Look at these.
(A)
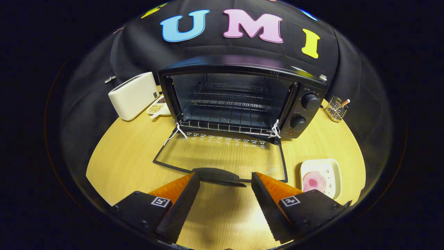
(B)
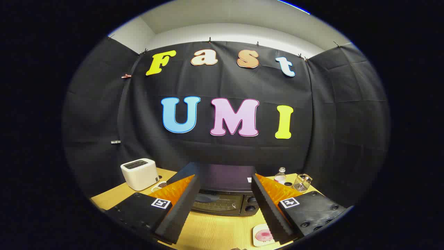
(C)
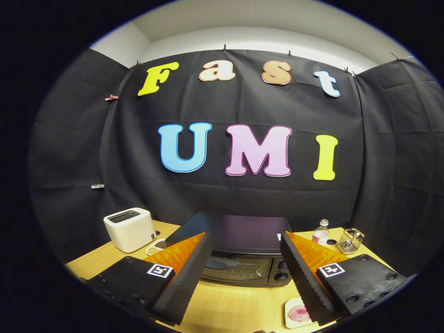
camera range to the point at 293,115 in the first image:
21.0 cm
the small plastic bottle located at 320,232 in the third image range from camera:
39.1 cm
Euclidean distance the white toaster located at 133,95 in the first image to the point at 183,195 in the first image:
43.3 cm
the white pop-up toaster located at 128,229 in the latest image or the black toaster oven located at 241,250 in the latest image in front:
the black toaster oven
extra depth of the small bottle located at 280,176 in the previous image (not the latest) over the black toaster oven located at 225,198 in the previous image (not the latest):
16.6 cm
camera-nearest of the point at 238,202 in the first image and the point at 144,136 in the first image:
the point at 238,202 in the first image
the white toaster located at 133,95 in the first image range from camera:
30.4 cm
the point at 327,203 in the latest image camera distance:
75.1 cm
